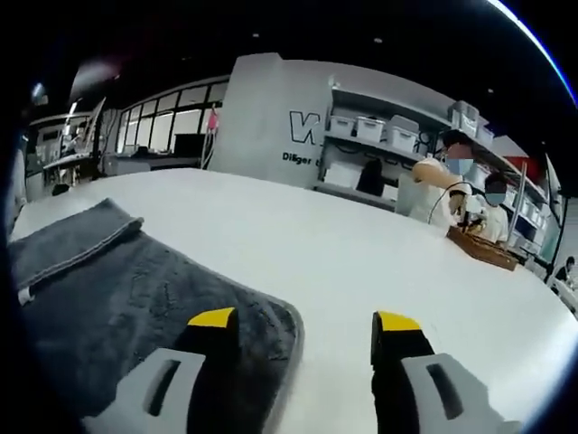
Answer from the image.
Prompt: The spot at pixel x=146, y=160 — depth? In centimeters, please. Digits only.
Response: 171

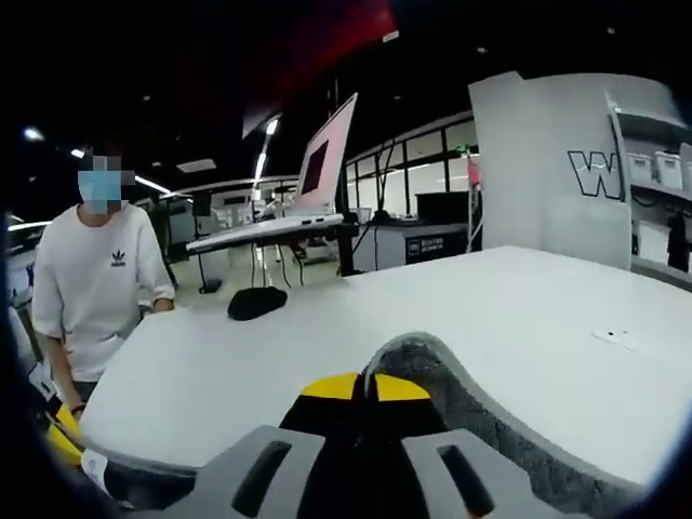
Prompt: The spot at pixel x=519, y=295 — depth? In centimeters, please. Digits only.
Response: 32

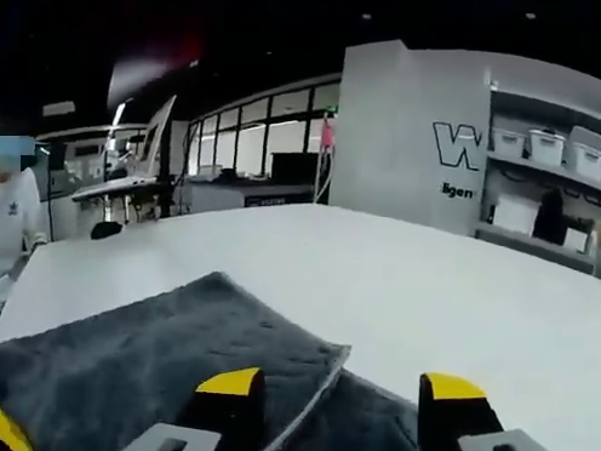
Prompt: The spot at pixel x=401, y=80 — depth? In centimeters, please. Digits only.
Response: 229

